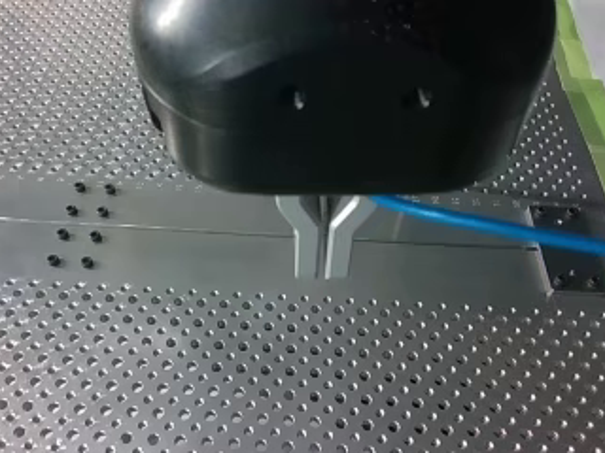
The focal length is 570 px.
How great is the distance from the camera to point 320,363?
0.466 m

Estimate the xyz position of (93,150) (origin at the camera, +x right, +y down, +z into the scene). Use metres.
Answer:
(-0.222, -0.081, 0.605)

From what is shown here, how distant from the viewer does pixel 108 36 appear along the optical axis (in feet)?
2.397

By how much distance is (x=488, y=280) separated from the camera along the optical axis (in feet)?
1.733

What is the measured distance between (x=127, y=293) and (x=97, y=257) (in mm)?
51

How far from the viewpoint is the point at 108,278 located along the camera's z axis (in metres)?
0.505

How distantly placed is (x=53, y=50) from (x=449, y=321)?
56.9 cm

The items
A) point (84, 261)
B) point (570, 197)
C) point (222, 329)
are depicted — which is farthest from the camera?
point (570, 197)

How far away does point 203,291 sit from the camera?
503 millimetres

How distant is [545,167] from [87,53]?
54.9 cm

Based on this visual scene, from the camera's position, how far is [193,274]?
51.3 centimetres

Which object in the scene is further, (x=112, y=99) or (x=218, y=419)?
(x=112, y=99)

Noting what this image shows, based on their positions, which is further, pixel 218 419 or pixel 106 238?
pixel 106 238

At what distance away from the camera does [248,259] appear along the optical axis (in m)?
0.527

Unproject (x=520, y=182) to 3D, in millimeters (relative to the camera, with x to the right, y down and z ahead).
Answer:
(225, -46, 607)

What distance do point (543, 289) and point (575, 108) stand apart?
0.889ft

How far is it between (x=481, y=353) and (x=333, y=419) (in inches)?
5.43

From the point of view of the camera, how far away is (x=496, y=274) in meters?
0.533

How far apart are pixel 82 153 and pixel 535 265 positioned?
466 millimetres

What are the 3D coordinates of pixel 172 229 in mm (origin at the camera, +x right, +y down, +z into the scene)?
(-124, 3, 544)

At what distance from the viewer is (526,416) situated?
1.473ft

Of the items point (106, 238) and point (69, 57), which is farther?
point (69, 57)

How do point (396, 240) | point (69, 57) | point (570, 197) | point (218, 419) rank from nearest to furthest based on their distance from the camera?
point (218, 419), point (396, 240), point (570, 197), point (69, 57)
